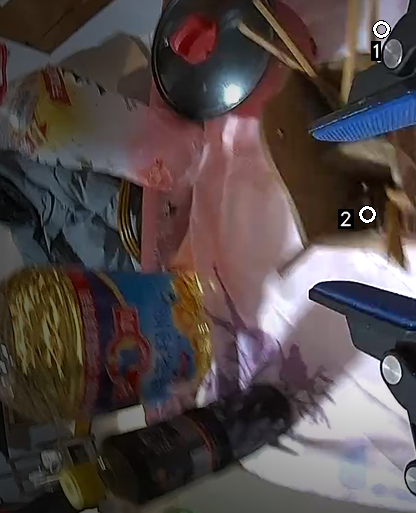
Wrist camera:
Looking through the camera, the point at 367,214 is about 12.1 inches away.
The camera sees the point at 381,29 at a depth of 14.0 inches.
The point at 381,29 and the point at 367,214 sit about 9.4 inches from each other.
